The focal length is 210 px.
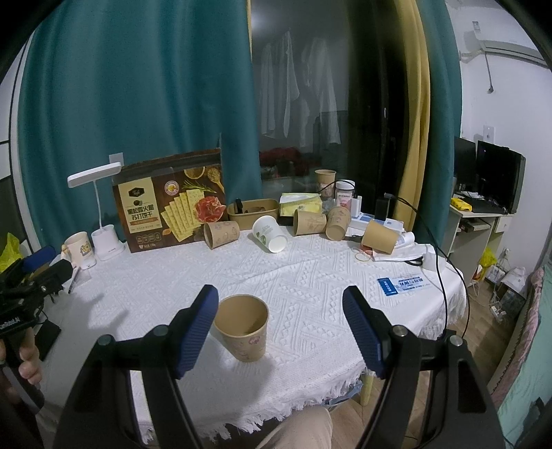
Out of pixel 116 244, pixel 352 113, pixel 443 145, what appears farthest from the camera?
pixel 352 113

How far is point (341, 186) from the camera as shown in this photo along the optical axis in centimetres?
67.3

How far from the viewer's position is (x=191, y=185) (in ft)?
1.73

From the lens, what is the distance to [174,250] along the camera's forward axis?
1.810 feet

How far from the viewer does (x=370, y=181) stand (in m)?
1.15

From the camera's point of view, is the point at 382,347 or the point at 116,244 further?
the point at 116,244

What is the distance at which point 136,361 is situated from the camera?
2.22 inches

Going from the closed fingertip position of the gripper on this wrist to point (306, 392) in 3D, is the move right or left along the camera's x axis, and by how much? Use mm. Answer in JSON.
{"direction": "right", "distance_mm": 36}

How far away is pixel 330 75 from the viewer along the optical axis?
116.2 centimetres

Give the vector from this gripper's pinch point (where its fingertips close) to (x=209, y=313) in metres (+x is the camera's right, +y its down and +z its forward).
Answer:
(-0.036, 0.006, -0.032)

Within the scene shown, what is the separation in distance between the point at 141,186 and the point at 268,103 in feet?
2.87

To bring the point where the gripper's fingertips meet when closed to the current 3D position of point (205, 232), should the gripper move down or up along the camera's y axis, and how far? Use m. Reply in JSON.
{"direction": "up", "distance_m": 0.032}

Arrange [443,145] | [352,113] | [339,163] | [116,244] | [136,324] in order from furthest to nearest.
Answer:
[339,163] → [352,113] → [443,145] → [116,244] → [136,324]

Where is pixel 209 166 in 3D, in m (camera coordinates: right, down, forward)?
(-0.186, -0.170, 0.526)

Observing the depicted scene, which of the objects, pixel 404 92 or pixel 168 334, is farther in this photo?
pixel 404 92

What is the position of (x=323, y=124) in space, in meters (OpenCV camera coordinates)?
(0.315, -0.747, 1.341)

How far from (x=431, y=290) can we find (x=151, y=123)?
2.841 ft

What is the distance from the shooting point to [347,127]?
1.18m

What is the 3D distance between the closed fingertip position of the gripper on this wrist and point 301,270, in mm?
337

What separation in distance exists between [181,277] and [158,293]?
7.1 centimetres

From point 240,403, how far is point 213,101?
0.71 metres

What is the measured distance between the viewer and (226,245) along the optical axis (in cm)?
57.3

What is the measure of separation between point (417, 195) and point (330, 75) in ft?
3.30

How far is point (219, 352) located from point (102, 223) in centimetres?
64.5

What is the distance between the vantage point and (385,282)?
0.40 metres

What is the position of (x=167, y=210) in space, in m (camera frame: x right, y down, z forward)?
(-0.311, -0.057, 0.528)
